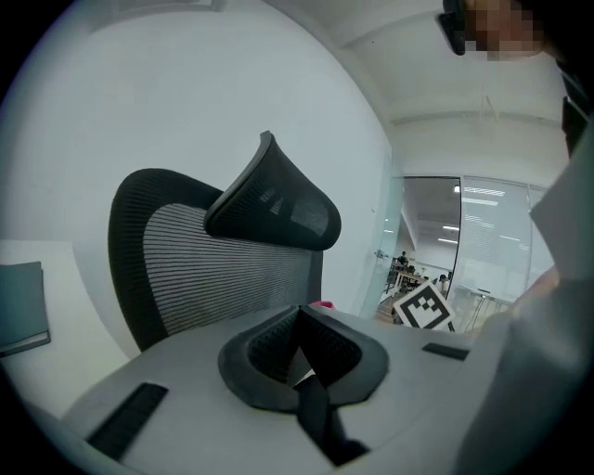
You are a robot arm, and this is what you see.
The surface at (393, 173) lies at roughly 158.7 cm from the camera.
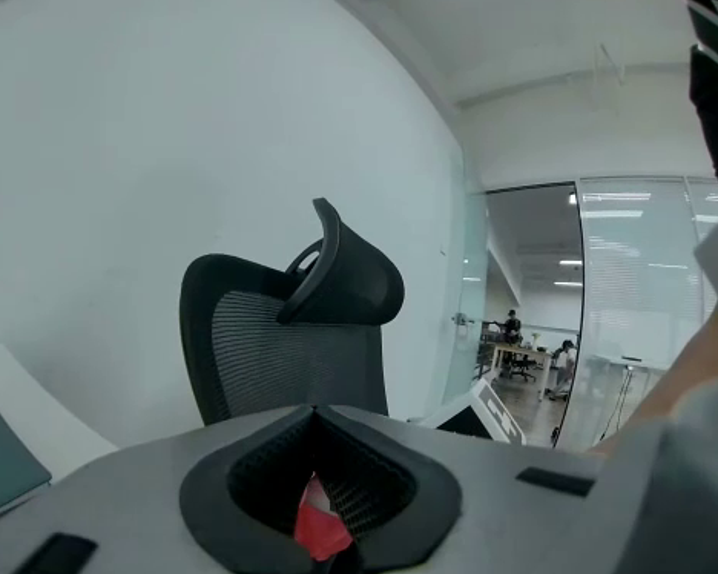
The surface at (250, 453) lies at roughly 5.9 cm from the camera.
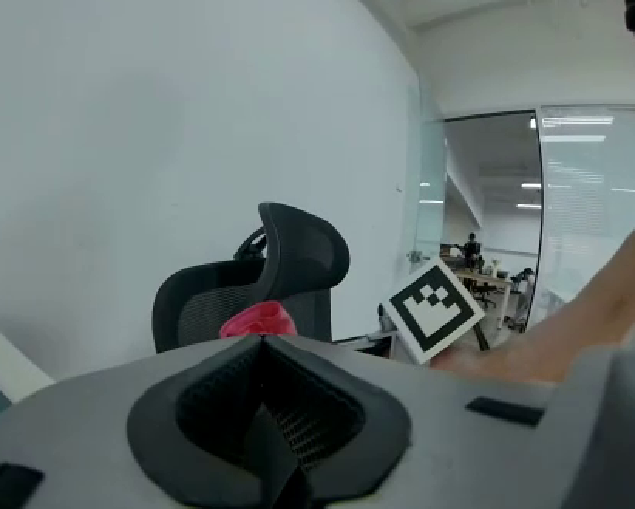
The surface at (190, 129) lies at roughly 50.5 cm from the camera.
